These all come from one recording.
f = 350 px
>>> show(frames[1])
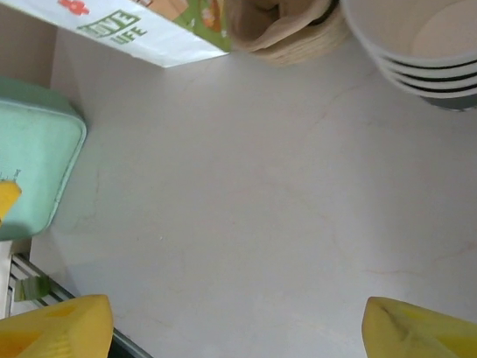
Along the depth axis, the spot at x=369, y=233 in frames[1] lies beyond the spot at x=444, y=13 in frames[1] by 54 millimeters.
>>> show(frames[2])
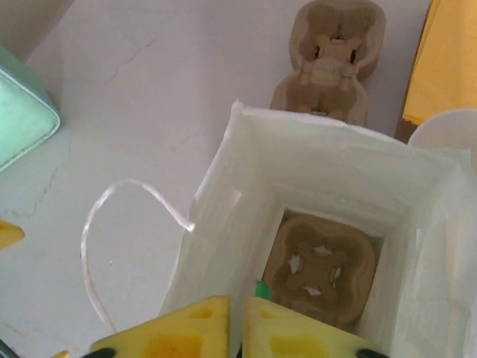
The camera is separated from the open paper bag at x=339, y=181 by 249 millimeters.
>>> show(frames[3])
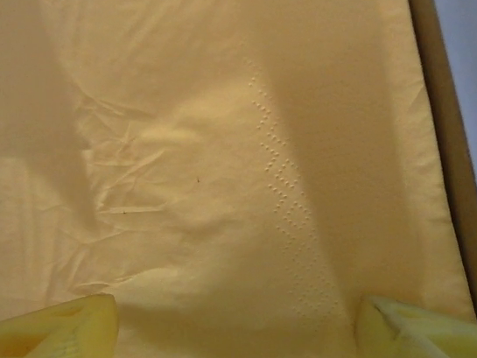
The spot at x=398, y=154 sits 89 millimeters from the camera.
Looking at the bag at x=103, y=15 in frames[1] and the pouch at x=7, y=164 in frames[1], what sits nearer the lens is the bag.
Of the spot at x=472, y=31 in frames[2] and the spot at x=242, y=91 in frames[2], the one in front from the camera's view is the spot at x=472, y=31 in frames[2].
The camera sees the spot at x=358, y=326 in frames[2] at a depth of 340 millimeters.
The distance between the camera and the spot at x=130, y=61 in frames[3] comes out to 97 millimeters.
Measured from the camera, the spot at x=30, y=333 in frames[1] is 69 millimeters away.
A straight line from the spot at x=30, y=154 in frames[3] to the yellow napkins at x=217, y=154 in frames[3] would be 56 millimeters long.
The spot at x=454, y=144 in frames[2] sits 256 millimeters from the camera.
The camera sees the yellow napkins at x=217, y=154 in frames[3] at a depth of 95 millimeters.
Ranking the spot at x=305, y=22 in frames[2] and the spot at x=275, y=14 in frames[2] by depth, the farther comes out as the spot at x=275, y=14 in frames[2].
